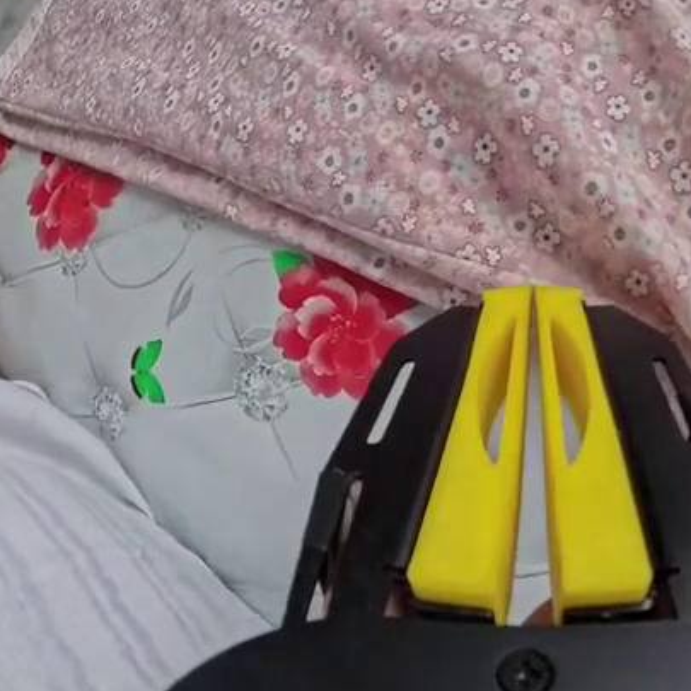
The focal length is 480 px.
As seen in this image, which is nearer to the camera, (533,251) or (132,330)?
(533,251)

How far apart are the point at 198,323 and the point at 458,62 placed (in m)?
0.234

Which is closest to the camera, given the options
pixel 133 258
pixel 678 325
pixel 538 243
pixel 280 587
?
pixel 678 325

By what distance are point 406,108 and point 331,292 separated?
11.8 centimetres

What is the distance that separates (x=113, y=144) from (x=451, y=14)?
0.968ft

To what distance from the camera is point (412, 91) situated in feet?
0.842

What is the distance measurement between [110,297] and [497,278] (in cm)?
29.5

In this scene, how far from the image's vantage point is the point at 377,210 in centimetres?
26.9

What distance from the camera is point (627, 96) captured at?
20.6 cm

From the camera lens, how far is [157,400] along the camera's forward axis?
1.119 ft

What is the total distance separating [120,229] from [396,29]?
257 mm

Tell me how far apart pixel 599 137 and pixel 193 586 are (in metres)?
0.378

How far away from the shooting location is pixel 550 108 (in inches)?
8.28

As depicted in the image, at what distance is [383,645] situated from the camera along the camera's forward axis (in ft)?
0.173

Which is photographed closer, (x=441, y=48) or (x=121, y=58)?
(x=441, y=48)

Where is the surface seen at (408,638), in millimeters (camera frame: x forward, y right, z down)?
(52, 5, 35)

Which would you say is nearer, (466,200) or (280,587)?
(466,200)

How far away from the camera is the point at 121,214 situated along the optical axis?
1.217 feet

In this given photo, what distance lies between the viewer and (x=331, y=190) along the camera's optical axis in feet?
0.926

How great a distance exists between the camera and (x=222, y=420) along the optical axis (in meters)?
0.318

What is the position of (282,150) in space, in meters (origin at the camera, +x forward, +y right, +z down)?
(0.298, -0.046, -0.122)

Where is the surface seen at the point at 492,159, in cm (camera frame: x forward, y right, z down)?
(23.5, 7.5, -10.0)

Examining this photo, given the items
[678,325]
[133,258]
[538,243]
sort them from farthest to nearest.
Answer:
1. [133,258]
2. [538,243]
3. [678,325]
